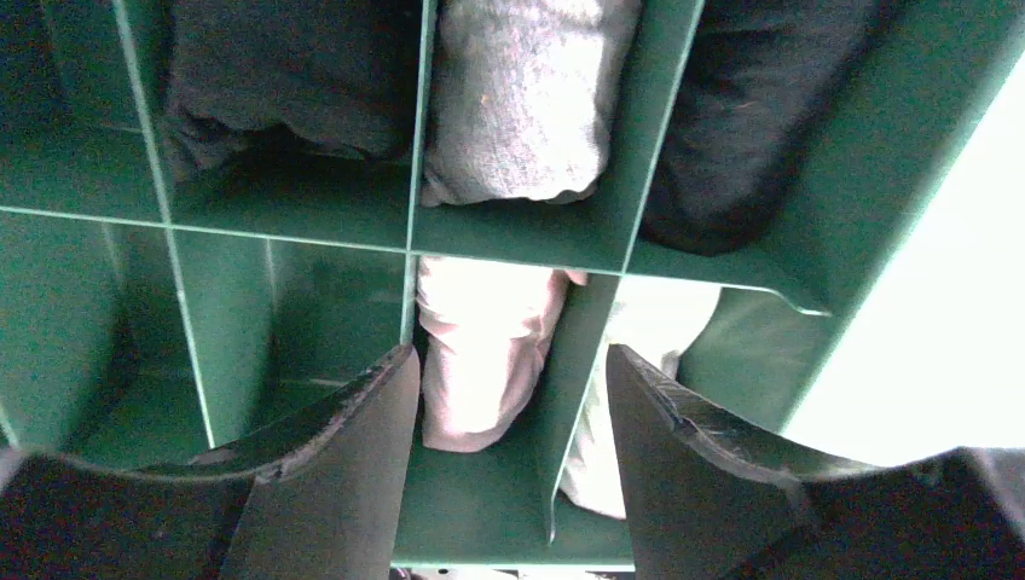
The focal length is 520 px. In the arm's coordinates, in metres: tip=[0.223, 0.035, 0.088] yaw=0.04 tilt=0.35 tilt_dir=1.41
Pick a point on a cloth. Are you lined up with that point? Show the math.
Cloth: at (532, 53)
Going straight down, the gripper lands at: (505, 310)
Error right in the image ≈ 0.008 m
Error up in the image ≈ 0.078 m
Image right, in the arm's axes = (cos(yaw), sin(yaw)) = (cos(0.04), sin(0.04)) = (0.999, 0.040)
Image up, in the arm's axes = (-sin(yaw), cos(yaw)) = (-0.040, 0.999)
Move = error right * image right + error up * image up = 0.008 * (0.999, 0.040) + 0.078 * (-0.040, 0.999) = (0.005, 0.078) m
Target = tip + move = (0.223, 0.035) + (0.005, 0.078) = (0.228, 0.113) m
Length of the move = sqrt(0.005^2 + 0.078^2) = 0.078 m
Lined up (within 0.02 m)? 0.078 >= 0.02, so no
